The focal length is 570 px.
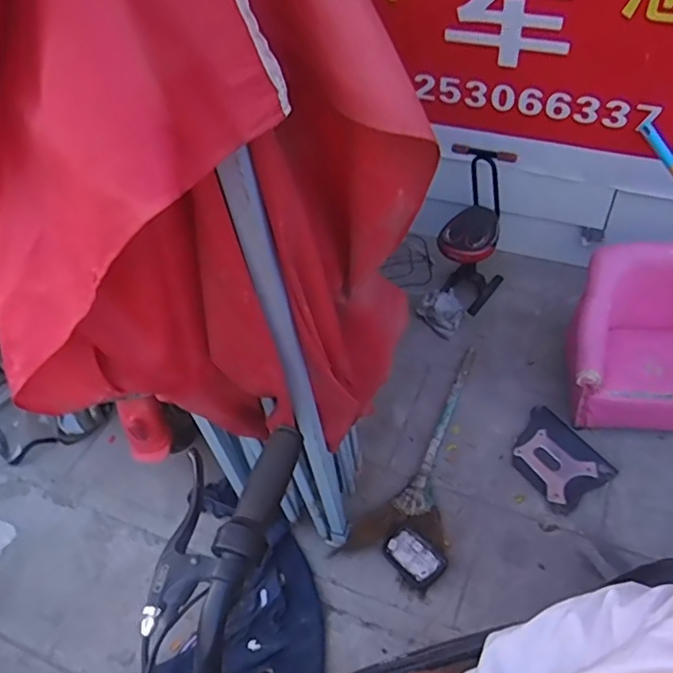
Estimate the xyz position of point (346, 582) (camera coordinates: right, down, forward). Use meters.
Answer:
(0.029, 0.628, 1.421)

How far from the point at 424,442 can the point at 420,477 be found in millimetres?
146

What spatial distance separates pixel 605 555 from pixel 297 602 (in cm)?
80.5

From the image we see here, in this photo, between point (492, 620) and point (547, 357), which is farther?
point (547, 357)

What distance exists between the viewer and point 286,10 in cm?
54.1

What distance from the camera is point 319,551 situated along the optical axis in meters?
1.48

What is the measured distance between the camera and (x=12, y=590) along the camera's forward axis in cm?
155.9

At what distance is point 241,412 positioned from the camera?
1.00m

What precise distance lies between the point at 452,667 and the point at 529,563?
452 millimetres

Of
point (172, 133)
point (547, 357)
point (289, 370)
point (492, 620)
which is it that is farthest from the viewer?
point (547, 357)

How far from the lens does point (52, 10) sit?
437 millimetres

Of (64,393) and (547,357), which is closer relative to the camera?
(64,393)

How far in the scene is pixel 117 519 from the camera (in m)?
1.64

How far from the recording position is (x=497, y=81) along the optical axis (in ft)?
5.55

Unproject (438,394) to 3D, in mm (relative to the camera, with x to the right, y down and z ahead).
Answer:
(321, 184, 1749)

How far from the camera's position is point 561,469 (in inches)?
61.44

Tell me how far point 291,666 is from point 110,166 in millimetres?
1245

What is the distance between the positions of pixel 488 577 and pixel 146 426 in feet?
3.12

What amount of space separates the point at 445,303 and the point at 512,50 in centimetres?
77.4

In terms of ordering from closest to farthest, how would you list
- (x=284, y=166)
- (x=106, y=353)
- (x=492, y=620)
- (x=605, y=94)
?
(x=284, y=166), (x=106, y=353), (x=492, y=620), (x=605, y=94)

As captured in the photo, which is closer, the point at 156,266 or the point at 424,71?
the point at 156,266

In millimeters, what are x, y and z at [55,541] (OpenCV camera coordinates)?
(-779, 577, 1633)

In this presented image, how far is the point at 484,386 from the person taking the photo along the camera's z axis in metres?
1.77
